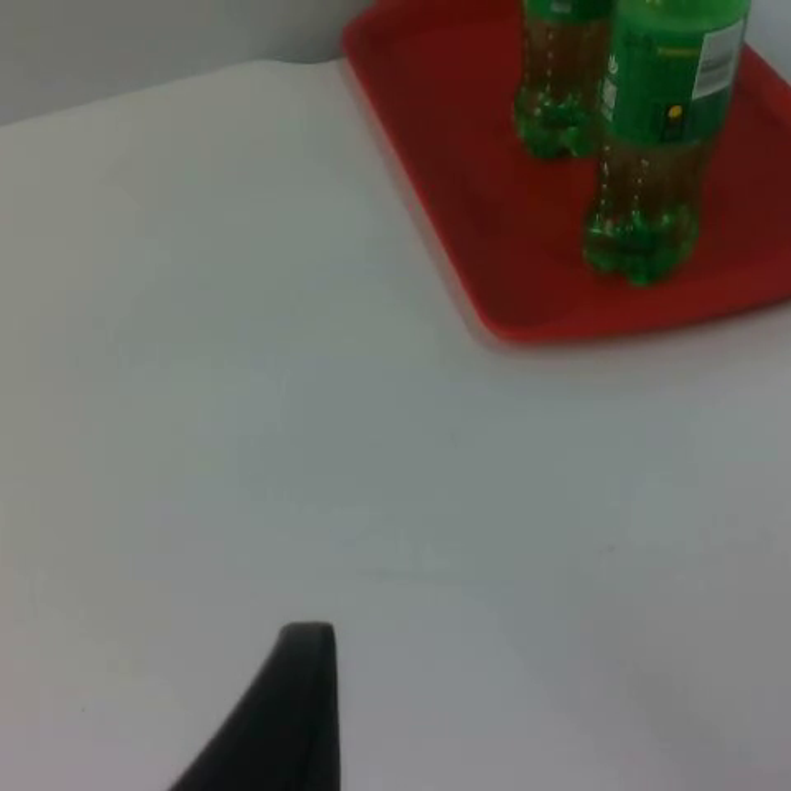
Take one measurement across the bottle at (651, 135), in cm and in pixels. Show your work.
Real size: about 5.3 cm
Endpoints: (604, 127), (712, 146)
Size in the image = sqrt((712 - 604)^2 + (146 - 127)^2) = 110 px
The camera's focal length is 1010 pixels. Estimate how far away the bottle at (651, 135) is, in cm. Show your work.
Depth = focal length * real size / size in the image = 1010 * 5.3 / 110 = 48.7 cm
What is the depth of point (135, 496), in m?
0.498
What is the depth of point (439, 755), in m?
0.405
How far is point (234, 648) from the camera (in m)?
0.441
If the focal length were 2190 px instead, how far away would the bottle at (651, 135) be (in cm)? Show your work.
Depth = focal length * real size / size in the image = 2190 * 5.3 / 110 = 105.5 cm
